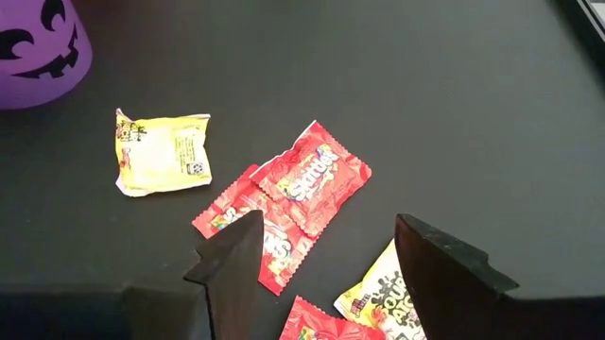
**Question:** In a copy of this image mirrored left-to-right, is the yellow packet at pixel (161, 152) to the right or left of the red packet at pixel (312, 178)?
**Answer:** Right

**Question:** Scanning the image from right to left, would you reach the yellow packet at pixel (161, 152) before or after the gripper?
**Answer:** After

